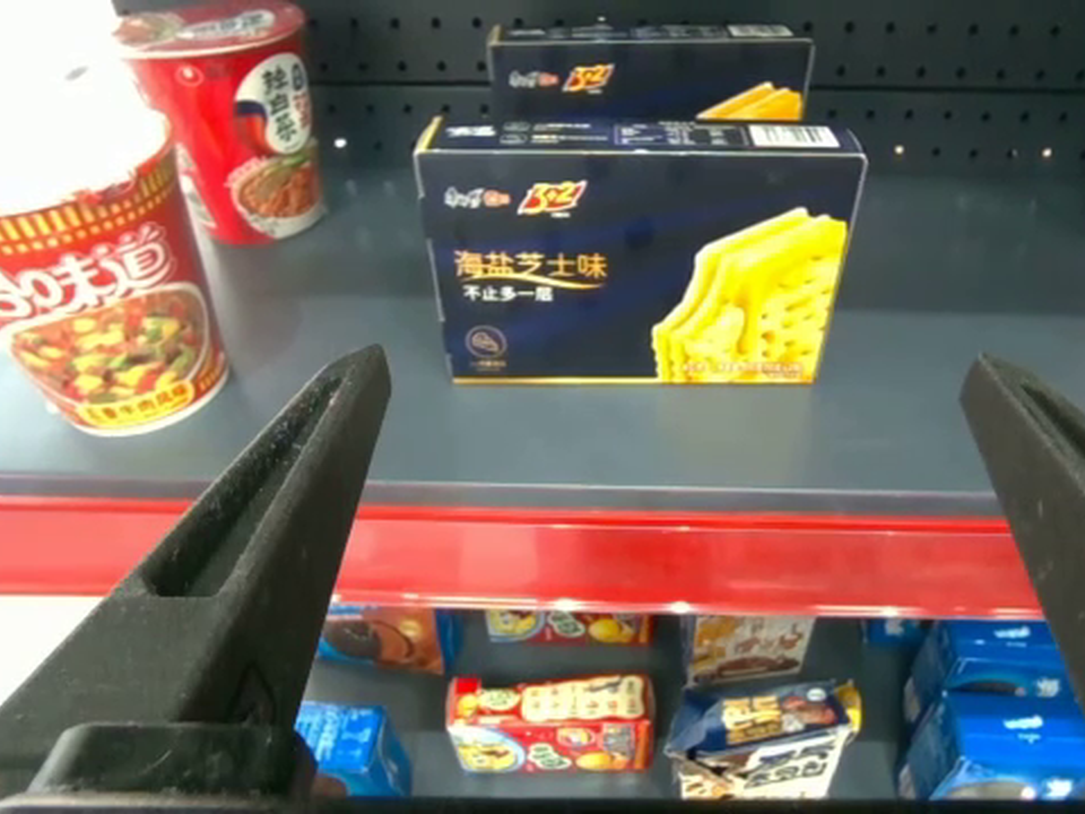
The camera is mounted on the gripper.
<question>From the image, estimate how long the blue cracker box at 640,238 really is.</question>
<answer>157 millimetres.</answer>
<question>How wide must the gripper open to fit around the blue cracker box at 640,238?</question>
<answer>102 millimetres.</answer>
